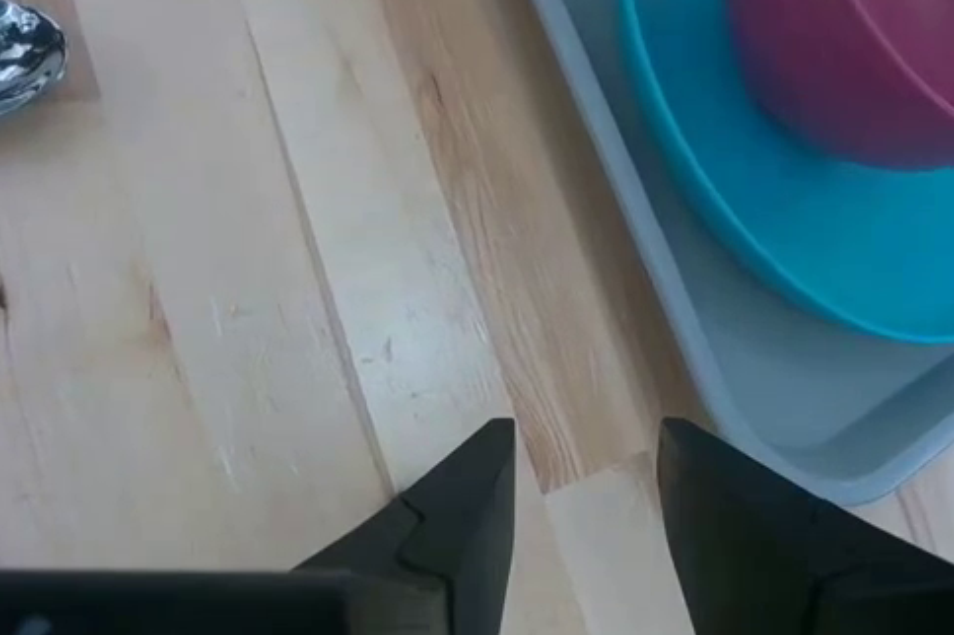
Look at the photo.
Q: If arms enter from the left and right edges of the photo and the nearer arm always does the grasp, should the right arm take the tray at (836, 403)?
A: yes
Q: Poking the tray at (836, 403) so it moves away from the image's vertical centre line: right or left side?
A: left
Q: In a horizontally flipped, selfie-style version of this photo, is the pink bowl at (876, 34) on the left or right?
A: left
